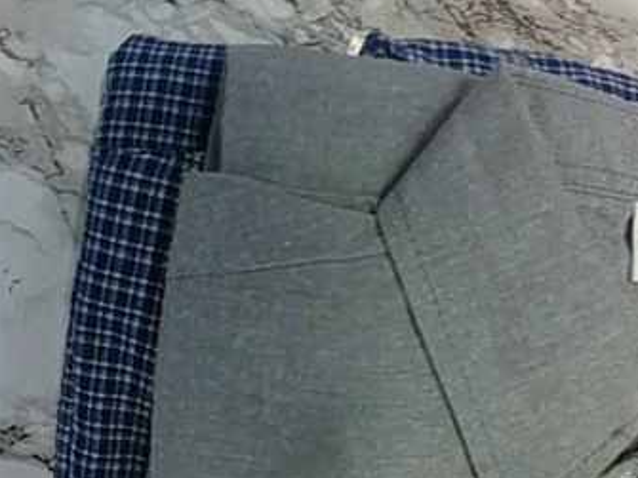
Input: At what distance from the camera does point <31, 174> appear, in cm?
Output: Its depth is about 19.1 cm.
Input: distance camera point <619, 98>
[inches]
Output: Approximately 6.5 in.
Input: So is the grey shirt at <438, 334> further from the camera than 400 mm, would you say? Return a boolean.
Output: False
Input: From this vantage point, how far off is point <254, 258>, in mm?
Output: Around 147 mm.
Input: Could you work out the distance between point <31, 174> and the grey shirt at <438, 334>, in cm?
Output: Close to 13.4 cm.
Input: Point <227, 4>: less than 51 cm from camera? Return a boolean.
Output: True
